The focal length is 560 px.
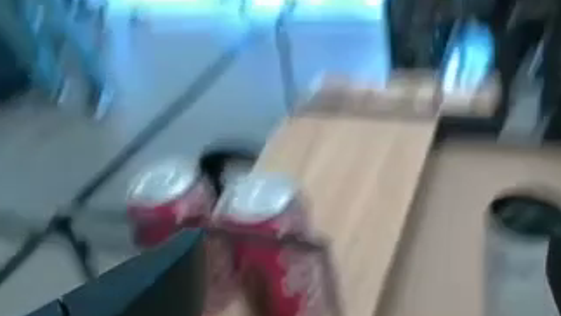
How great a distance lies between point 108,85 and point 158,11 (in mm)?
1180

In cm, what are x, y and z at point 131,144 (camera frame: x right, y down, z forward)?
(-68.0, -6.0, 264.4)

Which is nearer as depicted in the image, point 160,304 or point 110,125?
point 160,304

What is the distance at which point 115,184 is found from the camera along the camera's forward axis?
93.08 inches

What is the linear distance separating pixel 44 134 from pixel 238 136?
1.073 metres

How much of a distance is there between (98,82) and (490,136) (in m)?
2.876

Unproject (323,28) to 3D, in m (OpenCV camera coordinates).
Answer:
(0.273, -0.803, 3.484)

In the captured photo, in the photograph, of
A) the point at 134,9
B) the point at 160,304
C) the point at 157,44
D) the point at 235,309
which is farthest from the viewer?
the point at 134,9

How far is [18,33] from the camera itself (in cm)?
317.7

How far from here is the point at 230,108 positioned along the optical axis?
277.2 cm

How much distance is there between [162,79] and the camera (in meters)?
3.289

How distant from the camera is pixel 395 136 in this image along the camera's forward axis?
2.249 feet

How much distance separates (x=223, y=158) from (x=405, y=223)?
0.264 metres

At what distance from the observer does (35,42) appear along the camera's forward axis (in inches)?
125.45

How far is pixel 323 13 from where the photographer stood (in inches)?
146.91

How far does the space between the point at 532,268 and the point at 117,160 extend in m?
2.371

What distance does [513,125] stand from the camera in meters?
0.710

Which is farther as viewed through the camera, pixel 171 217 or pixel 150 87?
pixel 150 87

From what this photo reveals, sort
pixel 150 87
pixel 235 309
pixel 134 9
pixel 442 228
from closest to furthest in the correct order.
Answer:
pixel 235 309 → pixel 442 228 → pixel 150 87 → pixel 134 9

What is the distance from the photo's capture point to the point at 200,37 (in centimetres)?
380.8

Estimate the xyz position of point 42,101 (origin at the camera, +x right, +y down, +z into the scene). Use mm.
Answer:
(-1341, -320, 3294)

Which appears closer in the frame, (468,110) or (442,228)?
(442,228)

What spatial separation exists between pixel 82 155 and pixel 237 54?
3.845 feet
